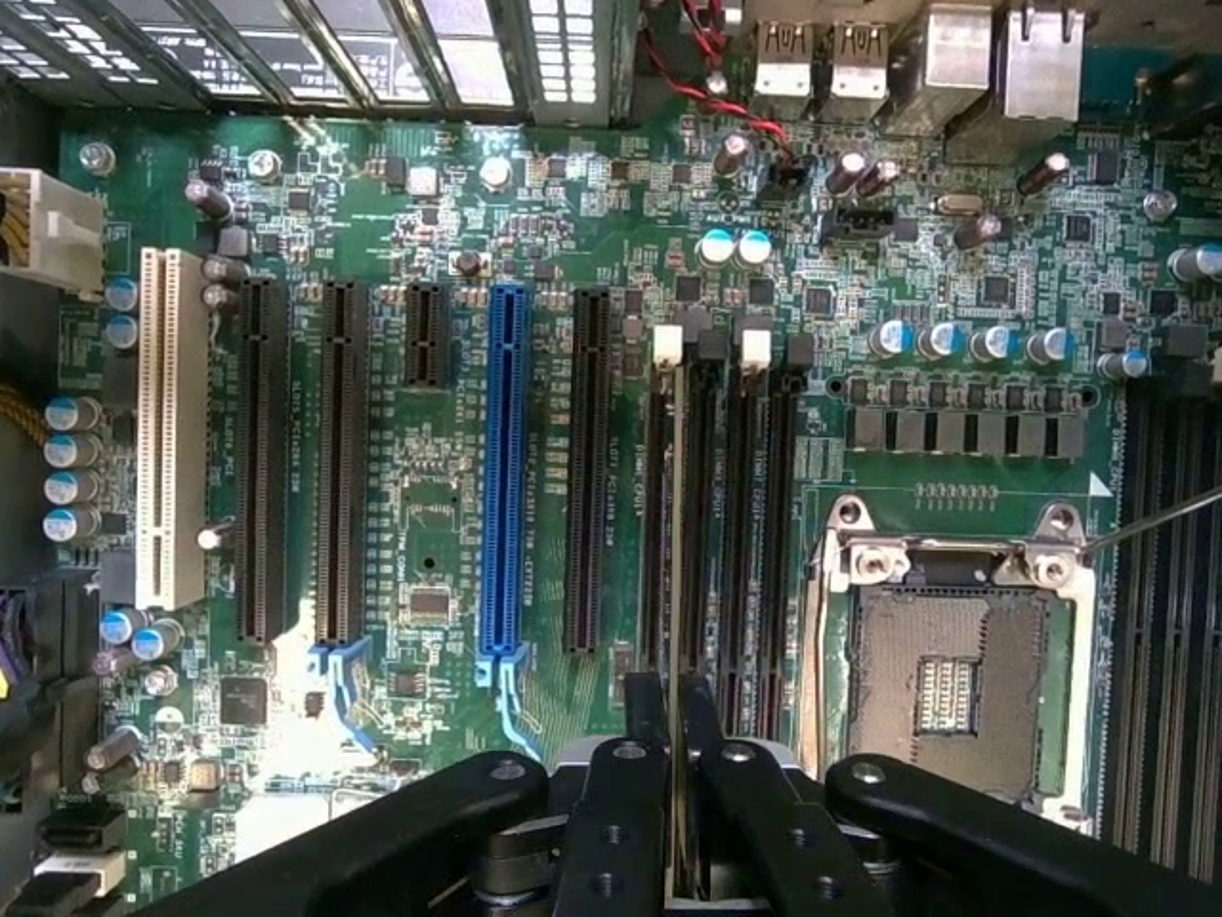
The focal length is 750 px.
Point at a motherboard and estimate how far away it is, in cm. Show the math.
Location: (537, 415)
Edge pixels: (95, 509), (1119, 496)
Size in the image = √((1119 − 95)² + (509 − 496)²) = 1024 px
True size ≈ 26.4 cm
Distance from the camera = focal length × true size ÷ size in the image = 750 × 26.4 ÷ 1024 = 19.3 cm
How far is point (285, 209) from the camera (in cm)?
18.9
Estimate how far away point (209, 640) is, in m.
0.193
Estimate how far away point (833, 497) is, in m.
0.193
